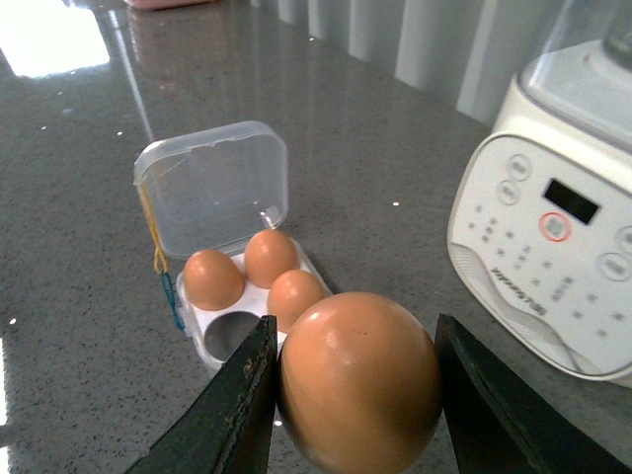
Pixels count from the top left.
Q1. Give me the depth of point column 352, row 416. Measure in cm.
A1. That's 7.9 cm.

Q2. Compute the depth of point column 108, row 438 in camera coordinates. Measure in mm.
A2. It's roughly 251 mm from the lens.

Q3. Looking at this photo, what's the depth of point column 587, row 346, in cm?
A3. I'd say 23.6 cm.

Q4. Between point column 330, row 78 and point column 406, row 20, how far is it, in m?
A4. Around 0.154 m.

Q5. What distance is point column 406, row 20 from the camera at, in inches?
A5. I'd estimate 25.3 in.

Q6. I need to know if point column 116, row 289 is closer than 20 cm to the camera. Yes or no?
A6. no

